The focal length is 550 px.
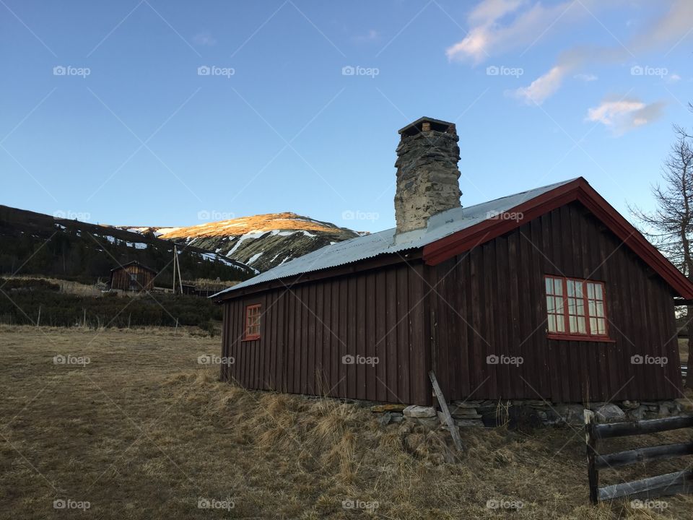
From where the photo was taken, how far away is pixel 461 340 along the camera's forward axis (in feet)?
29.6

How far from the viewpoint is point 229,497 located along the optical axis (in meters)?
6.70

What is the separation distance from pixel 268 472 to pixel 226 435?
239 cm

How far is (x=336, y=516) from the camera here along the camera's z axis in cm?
611

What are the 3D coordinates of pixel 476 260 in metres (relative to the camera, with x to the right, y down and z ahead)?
(2.24, 0.01, 9.45)

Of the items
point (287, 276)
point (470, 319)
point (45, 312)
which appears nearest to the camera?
point (470, 319)

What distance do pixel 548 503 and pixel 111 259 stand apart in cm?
5488

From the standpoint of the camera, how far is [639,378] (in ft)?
36.6

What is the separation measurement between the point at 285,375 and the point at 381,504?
6.16 metres

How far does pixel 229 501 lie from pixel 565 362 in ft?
21.4

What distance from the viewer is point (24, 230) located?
62969mm

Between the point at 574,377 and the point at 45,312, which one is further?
the point at 45,312

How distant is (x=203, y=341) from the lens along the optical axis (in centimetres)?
2609

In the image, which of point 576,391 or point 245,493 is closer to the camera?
point 245,493

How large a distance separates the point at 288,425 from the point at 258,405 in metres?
2.15

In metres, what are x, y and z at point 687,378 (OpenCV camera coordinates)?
(9.94, 3.44, 15.90)

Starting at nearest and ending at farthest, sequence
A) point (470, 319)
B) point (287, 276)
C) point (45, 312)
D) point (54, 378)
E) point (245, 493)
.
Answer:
1. point (245, 493)
2. point (470, 319)
3. point (287, 276)
4. point (54, 378)
5. point (45, 312)

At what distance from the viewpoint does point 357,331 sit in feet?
33.7

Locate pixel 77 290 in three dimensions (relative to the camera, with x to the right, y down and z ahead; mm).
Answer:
(-18719, 2136, 37969)

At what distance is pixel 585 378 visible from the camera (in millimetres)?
10195

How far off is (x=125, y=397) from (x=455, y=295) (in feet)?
26.4

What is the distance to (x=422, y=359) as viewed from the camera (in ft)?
28.5

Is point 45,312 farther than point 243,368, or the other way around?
point 45,312
